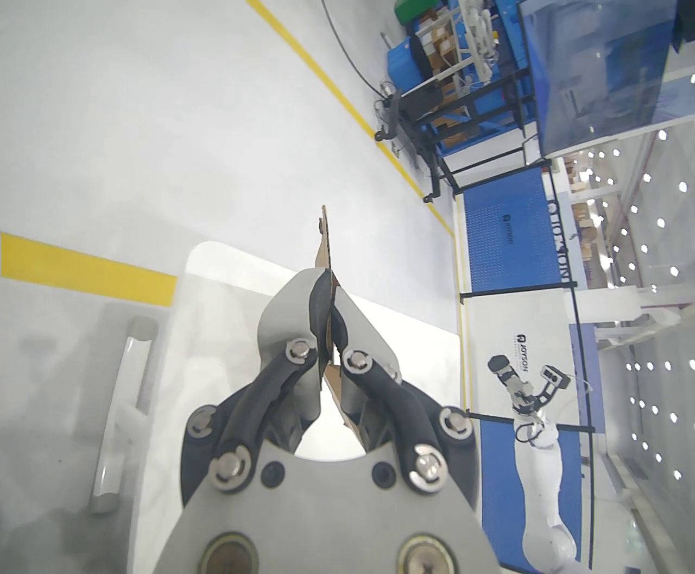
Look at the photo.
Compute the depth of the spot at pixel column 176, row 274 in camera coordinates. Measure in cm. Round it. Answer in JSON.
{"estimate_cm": 81}
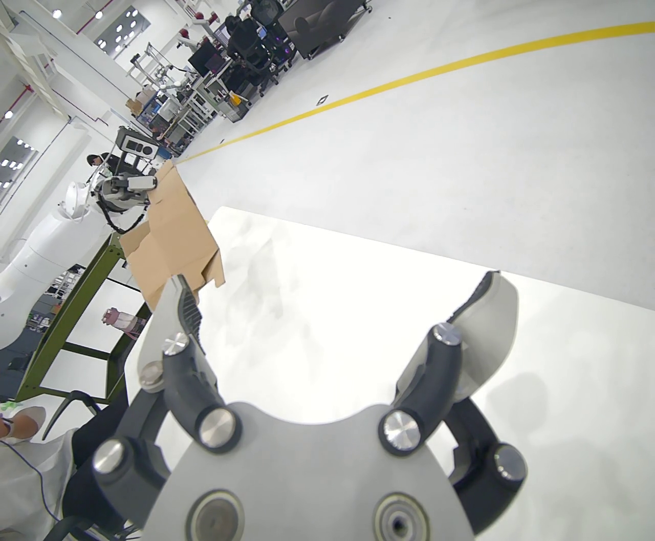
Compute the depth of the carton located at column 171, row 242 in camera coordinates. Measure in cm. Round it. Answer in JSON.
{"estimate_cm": 36}
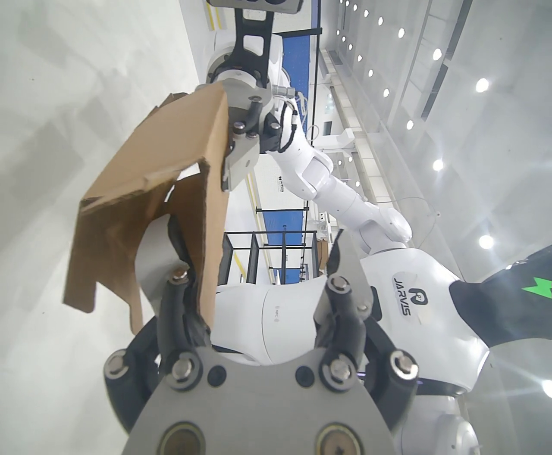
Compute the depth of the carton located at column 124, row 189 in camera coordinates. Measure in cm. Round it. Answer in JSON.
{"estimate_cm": 8}
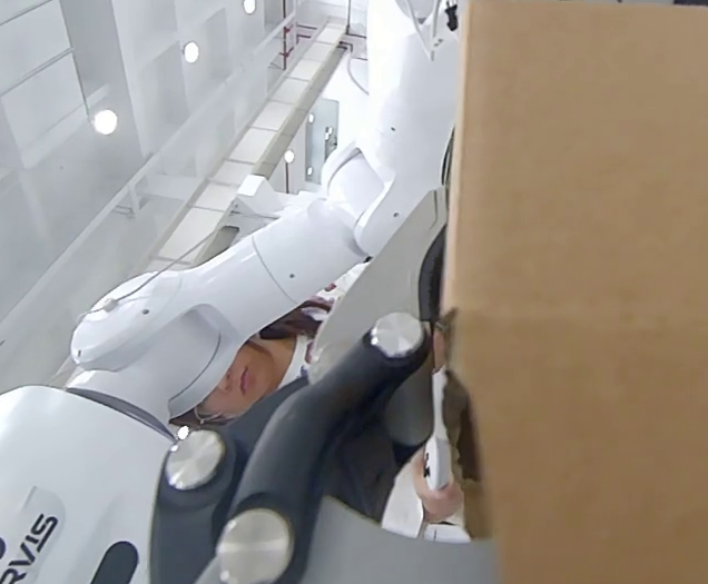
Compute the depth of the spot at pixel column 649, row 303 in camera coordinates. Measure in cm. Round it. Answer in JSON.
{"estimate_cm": 6}
